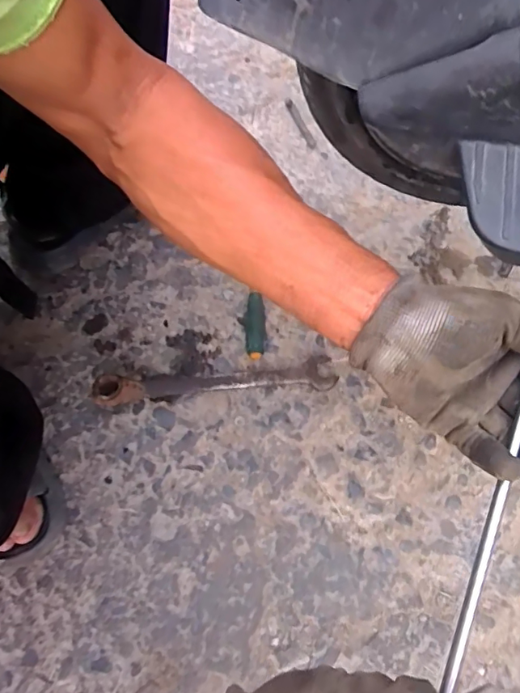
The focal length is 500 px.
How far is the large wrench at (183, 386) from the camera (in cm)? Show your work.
Edges: (92, 390), (335, 372)
Physical size parallel to the image plane: about 28.3 cm
Size in the image = sqrt((335 - 92)^2 + (390 - 372)^2) = 244 px
Depth = focal length * physical size / size in the image = 500 * 28.3 / 244 = 58.0 cm
